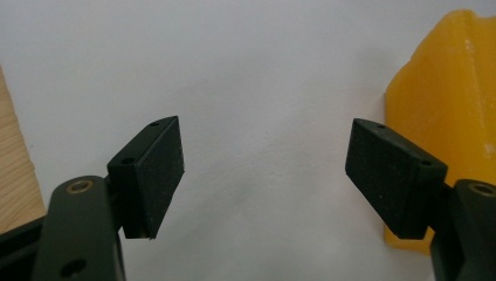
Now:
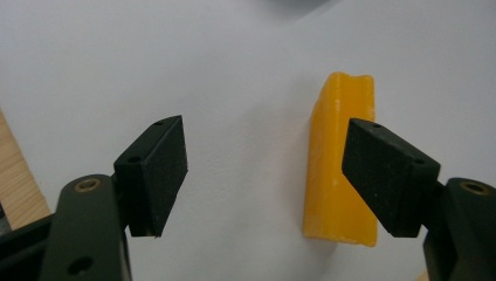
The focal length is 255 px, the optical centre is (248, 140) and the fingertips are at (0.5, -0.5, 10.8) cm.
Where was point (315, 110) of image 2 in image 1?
[401, 77]
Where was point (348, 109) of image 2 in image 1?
[485, 52]
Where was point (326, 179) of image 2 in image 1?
[459, 148]
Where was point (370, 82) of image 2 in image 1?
out of view
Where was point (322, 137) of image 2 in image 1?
[438, 94]
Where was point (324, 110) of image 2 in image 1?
[441, 58]
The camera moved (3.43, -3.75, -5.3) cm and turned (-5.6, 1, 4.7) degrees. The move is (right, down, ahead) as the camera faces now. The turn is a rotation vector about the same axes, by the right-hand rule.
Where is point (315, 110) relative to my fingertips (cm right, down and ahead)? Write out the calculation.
Match in image 1: (401, 77)
Lens distortion: small
Corrected for the turn = (401, 77) rotated by (5.6, -1, -4.7) degrees = (393, 38)
Parallax in x = 393 − 315 = 78 px
Pixels from centre = 393 − 248 = 145 px
Depth = (focal length × move right − pixels from centre × move ahead) / parallax = (255 × 3.43 − 145 × (-5.3)) / 78 = (874.65 − (-768.5)) / 78 = 1643.15 / 78 = 21.1 cm
Right of the camera = (x − centre x) × depth / focal length = (315 − 248) × 21.1 / 255 = 5.5 cm
Down from the camera = (y − centre y) × depth / focal length = (110 − 140) × 21.1 / 255 = -2.5 cm
From the fingertips = (right, down, depth) − fingertips = (5.5, -2.5, 21.1) − (0.5, -0.5, 10.8) = (5.0, -2.0, 10.3) cm
Between the fingers? no
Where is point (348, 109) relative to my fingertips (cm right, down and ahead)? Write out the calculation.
Match in image 1: (485, 52)
Lens distortion: small
Corrected for the turn = (485, 52) rotated by (5.6, -1, -4.7) degrees = (478, 5)
Parallax in x = 478 − 348 = 130 px
Pixels from centre = 478 − 248 = 230 px
Depth = (focal length × move right − pixels from centre × move ahead) / parallax = (255 × 3.43 − 230 × (-5.3)) / 130 = (874.65 − (-1219)) / 130 = 2093.65 / 130 = 16.1 cm
Right of the camera = (x − centre x) × depth / focal length = (348 − 248) × 16.1 / 255 = 6.3 cm
Down from the camera = (y − centre y) × depth / focal length = (109 − 140) × 16.1 / 255 = -2.0 cm
From the fingertips = (right, down, depth) − fingertips = (6.3, -2.0, 16.1) − (0.5, -0.5, 10.8) = (5.8, -1.5, 5.3) cm
Between the fingers? no
